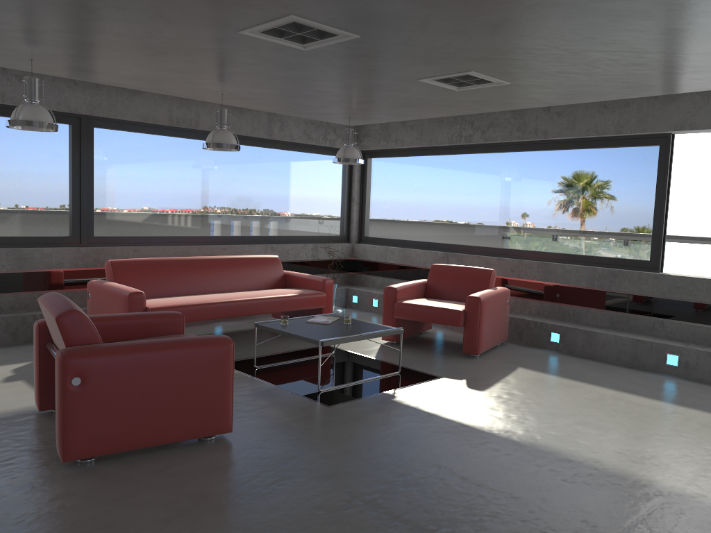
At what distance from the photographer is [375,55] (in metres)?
4.46

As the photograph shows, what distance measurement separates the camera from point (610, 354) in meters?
6.59

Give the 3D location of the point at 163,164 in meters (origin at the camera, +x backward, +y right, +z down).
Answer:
(-7.75, -2.42, -1.29)

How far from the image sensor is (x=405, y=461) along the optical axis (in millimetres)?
3762

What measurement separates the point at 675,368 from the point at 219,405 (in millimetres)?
4606

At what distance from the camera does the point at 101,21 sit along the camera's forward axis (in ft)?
12.8

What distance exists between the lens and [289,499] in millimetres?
3223

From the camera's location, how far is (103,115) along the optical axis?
23.1 feet

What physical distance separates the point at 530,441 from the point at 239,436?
1.96 m

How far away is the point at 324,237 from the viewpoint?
380 inches

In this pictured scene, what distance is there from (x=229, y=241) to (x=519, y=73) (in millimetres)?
4851

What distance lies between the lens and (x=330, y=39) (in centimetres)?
412

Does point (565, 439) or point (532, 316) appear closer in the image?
point (565, 439)

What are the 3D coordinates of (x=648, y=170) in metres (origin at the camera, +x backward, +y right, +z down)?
(-6.79, 3.24, -1.06)

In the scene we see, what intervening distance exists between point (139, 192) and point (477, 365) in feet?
14.9

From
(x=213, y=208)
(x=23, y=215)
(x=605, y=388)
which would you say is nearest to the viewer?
(x=605, y=388)

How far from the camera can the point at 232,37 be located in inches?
163

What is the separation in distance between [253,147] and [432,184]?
104 inches

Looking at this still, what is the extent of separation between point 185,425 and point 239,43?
2.60 meters

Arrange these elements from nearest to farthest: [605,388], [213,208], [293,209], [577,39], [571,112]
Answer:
[577,39], [605,388], [571,112], [213,208], [293,209]

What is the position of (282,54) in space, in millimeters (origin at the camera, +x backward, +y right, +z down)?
(-4551, -541, -1568)

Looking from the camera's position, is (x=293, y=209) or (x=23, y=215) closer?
(x=23, y=215)

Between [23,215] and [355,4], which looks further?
[23,215]
